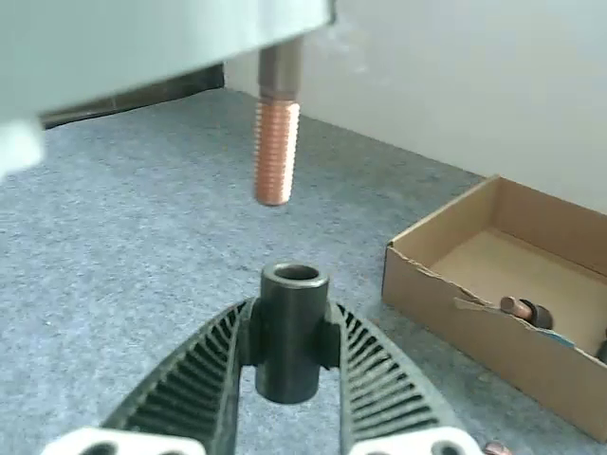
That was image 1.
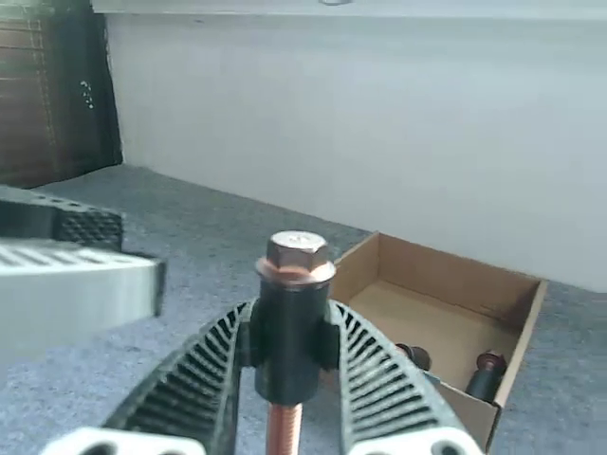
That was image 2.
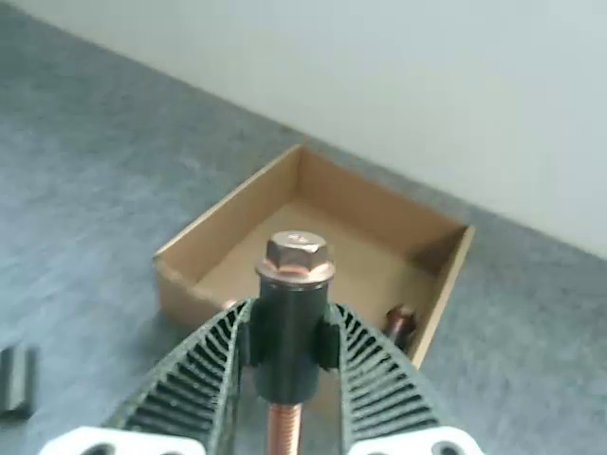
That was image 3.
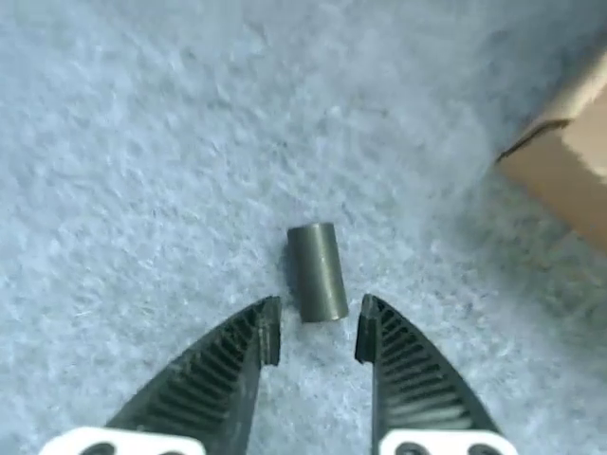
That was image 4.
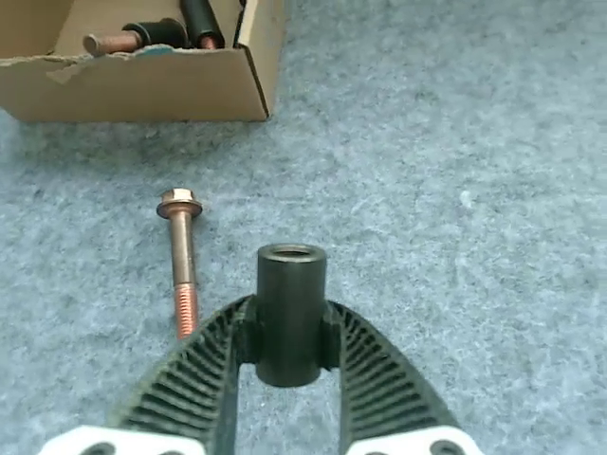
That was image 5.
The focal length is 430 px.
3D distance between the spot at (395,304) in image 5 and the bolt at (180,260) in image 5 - 95 mm.
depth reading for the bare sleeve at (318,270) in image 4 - 149 mm.
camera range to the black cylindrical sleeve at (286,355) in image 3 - 113 mm.
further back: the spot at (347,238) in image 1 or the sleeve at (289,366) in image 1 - The spot at (347,238) in image 1.
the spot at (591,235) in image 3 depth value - 375 mm.
